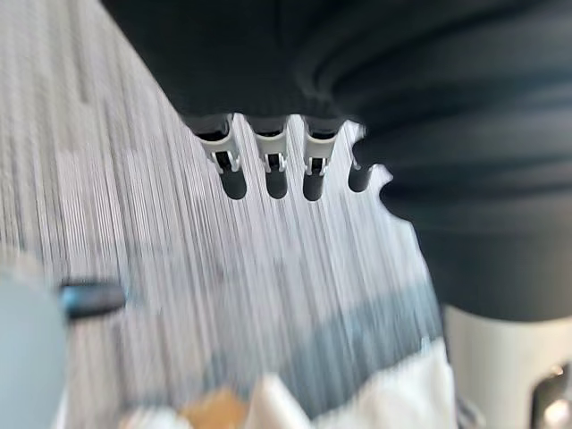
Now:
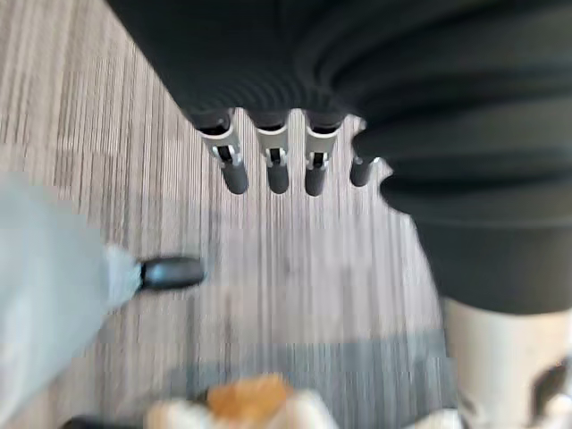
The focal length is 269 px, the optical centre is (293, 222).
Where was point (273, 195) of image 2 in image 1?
[194, 201]
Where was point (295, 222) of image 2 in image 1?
[222, 226]
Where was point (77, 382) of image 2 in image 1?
out of view
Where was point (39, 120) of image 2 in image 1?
out of view
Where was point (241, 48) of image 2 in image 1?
on the gripper
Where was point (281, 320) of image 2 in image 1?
[220, 326]
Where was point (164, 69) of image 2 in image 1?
on the gripper
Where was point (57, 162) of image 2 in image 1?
out of view
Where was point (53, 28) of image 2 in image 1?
out of view
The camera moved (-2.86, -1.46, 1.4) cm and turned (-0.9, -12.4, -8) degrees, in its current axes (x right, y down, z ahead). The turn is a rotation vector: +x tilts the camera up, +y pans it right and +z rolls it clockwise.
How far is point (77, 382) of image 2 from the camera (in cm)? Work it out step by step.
Same point in image 1: out of view, so can't triangulate
Depth by eye ≈ 46.0 cm
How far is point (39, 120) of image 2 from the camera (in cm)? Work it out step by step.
Same point in image 1: out of view, so can't triangulate
Depth by eye ≈ 48.5 cm
